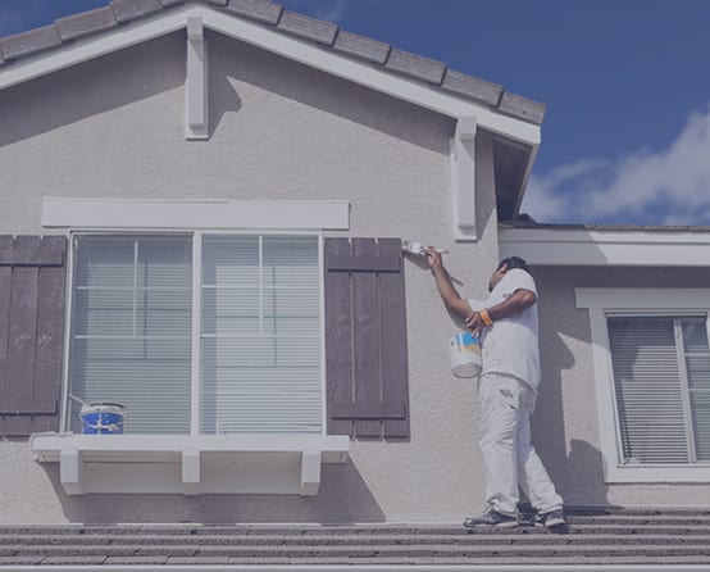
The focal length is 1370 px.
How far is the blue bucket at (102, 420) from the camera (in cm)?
853.5
